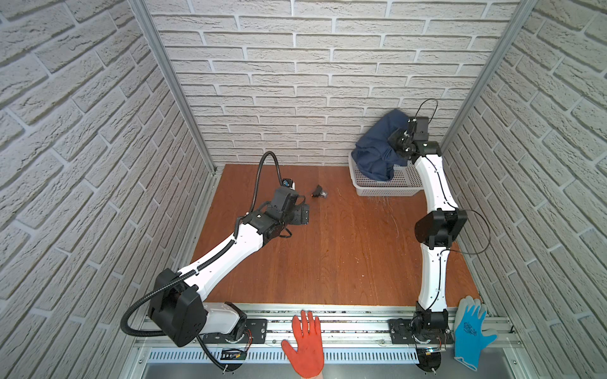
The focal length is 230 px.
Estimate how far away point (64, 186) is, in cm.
50.5
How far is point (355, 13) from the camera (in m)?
0.74
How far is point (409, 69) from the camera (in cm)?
89.0
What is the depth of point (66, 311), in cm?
51.8
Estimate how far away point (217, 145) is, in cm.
116.7
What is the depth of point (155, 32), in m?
0.77
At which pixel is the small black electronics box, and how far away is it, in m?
(227, 353), 0.737 m
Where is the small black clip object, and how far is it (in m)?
(318, 192), 1.123 m
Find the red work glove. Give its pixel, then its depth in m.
(309, 359), 0.702 m
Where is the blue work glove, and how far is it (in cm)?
(469, 340), 74.4 cm
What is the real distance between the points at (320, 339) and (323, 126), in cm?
86.3
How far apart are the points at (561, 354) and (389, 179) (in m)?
0.71
